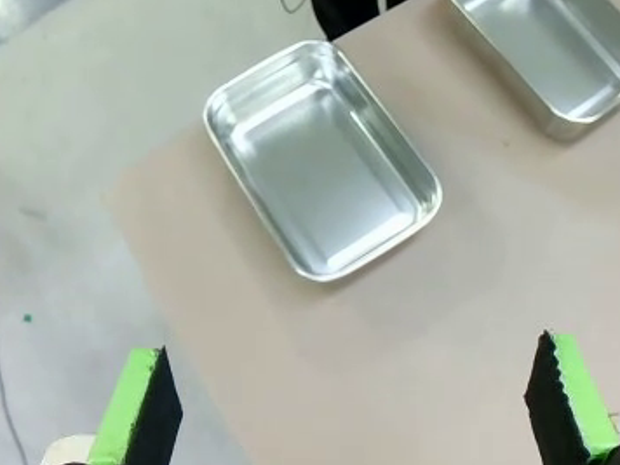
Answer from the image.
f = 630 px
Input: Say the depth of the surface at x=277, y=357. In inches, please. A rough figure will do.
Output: 19
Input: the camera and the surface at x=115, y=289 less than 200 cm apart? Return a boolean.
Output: True
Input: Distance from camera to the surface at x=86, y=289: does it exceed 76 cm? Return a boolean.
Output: True
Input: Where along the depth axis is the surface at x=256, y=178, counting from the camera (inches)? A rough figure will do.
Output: 21
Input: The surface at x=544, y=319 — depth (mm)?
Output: 480
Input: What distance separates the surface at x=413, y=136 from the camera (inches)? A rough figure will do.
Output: 21
